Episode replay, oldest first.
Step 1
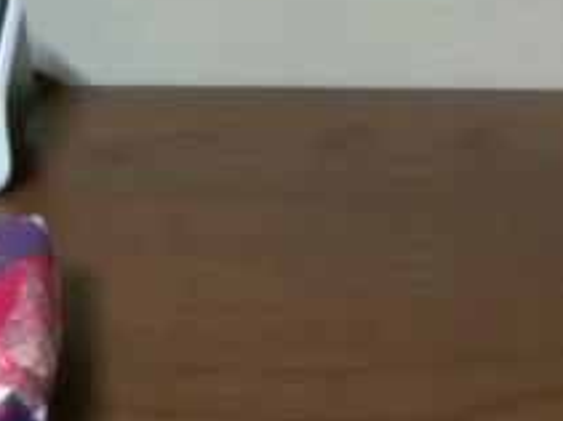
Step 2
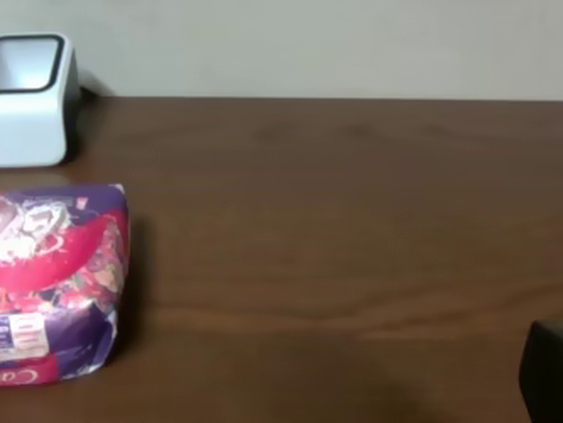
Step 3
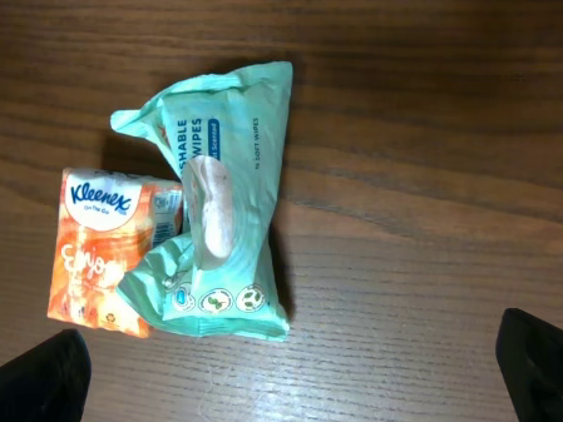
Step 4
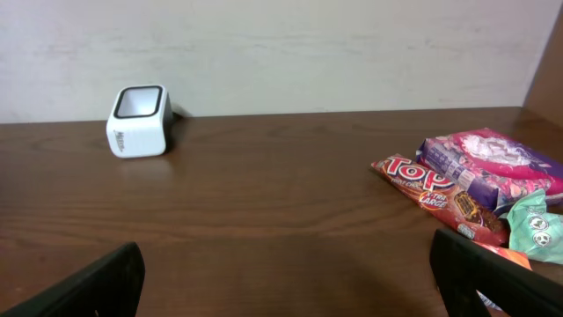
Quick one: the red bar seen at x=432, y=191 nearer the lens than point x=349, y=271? no
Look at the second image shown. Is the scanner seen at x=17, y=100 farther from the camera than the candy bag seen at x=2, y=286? yes
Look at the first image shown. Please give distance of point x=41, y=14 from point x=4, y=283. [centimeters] 32.8 centimetres
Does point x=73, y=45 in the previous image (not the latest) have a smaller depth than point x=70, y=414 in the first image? yes
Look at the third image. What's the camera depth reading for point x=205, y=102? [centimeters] 17.1 centimetres
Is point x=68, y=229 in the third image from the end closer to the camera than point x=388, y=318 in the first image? yes
